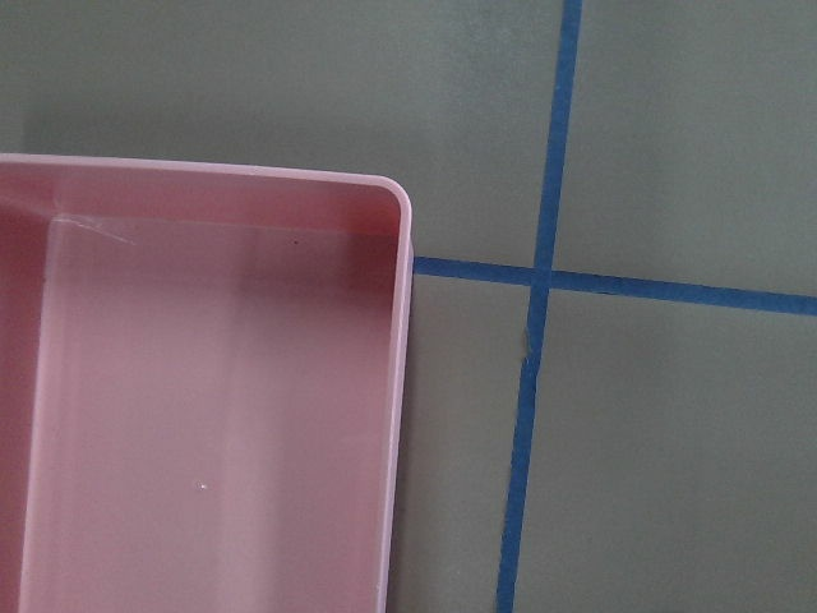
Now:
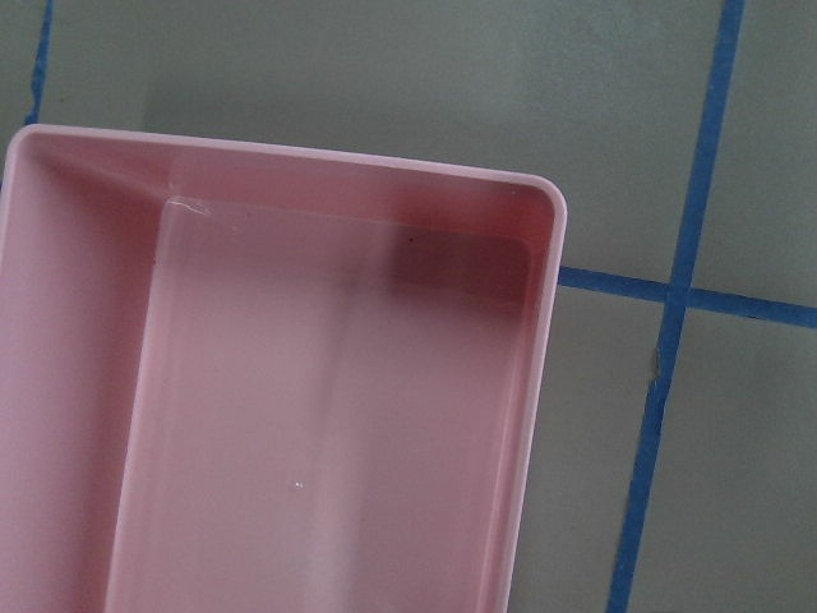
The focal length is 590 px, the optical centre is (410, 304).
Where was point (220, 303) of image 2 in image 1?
[113, 316]
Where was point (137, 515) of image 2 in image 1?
[44, 532]
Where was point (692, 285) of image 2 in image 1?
[553, 267]
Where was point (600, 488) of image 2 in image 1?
[485, 460]
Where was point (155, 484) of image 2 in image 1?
[60, 500]
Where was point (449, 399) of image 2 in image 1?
[342, 390]
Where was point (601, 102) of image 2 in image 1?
[462, 105]
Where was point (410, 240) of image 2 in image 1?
[295, 243]
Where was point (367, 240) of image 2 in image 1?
[254, 245]
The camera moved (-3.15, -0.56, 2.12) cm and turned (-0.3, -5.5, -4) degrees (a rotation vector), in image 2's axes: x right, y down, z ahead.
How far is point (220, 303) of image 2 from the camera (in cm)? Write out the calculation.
Match in image 1: (113, 316)
Lens distortion: small
Corrected for the turn = (113, 316) rotated by (0.3, 5.5, 4) degrees = (181, 295)
Parallax in x = 181 − 220 = -39 px
Pixels from centre = 181 − 410 = -229 px
Depth = (focal length × move right − pixels from centre × move ahead) / parallax = (590 × (-3.15) − (-229) × 2.12) / (-39) = (-1858.5 − (-485.48)) / (-39) = -1373.02 / (-39) = 35.2 cm
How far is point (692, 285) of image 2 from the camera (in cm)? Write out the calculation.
Match in image 1: (553, 267)
Lens distortion: small
Corrected for the turn = (553, 267) rotated by (0.3, 5.5, 4) degrees = (617, 275)
Parallax in x = 617 − 692 = -75 px
Pixels from centre = 617 − 410 = 207 px
Depth = (focal length × move right − pixels from centre × move ahead) / parallax = (590 × (-3.15) − 207 × 2.12) / (-75) = (-1858.5 − 438.84) / (-75) = -2297.34 / (-75) = 30.6 cm
